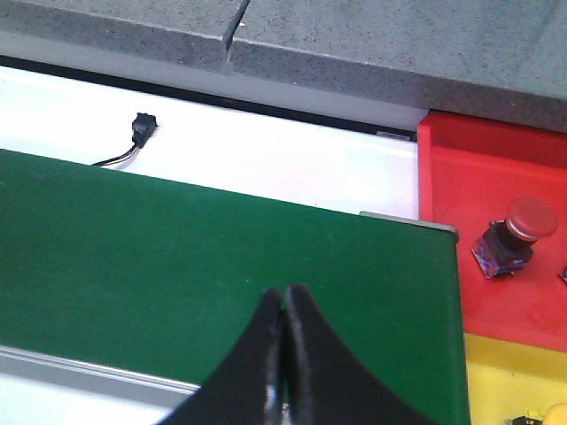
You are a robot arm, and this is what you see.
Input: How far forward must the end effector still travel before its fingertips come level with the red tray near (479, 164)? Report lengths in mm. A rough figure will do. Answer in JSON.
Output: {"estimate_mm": 365}
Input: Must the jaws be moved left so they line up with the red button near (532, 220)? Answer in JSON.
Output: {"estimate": false}
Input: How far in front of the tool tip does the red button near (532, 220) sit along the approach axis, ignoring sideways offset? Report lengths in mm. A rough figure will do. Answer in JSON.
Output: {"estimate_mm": 215}
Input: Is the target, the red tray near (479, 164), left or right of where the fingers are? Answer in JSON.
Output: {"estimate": "right"}
